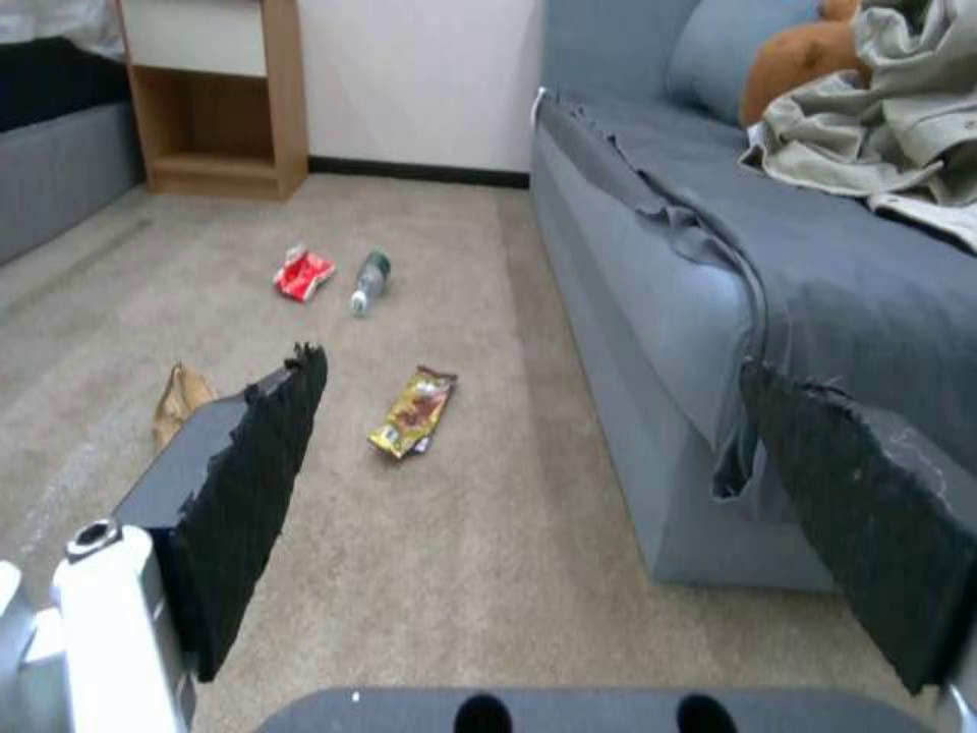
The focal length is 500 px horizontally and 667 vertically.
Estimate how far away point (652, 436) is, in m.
0.596
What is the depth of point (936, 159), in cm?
66.2
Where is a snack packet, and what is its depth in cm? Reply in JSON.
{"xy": [412, 418], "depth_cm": 78.2}
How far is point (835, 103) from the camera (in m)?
0.758
